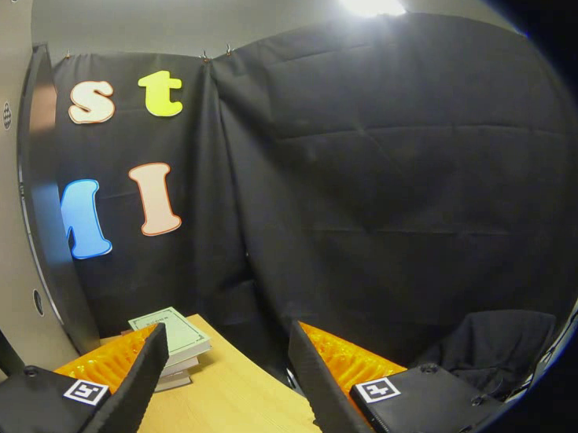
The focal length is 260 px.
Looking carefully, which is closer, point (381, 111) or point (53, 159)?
point (53, 159)

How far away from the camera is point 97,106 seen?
62.2 centimetres

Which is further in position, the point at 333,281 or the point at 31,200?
the point at 333,281

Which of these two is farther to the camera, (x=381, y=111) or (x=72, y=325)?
(x=381, y=111)

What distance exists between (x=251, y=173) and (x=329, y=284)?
508 millimetres

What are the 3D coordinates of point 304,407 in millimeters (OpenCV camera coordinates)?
(71, 458, 393)

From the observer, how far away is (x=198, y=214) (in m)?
0.902

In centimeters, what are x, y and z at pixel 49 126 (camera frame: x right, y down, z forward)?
(-51.9, -24.8, 33.4)

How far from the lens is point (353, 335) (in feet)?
2.485

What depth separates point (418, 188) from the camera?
0.643 metres

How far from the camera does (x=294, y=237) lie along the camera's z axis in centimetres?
84.0

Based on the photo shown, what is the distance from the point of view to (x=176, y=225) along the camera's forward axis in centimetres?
84.5

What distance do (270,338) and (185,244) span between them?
0.554 metres

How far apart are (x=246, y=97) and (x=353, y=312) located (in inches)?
37.28

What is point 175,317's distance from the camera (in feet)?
1.966

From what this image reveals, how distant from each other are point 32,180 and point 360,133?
79.8 centimetres

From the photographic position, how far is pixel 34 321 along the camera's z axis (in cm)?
15.5
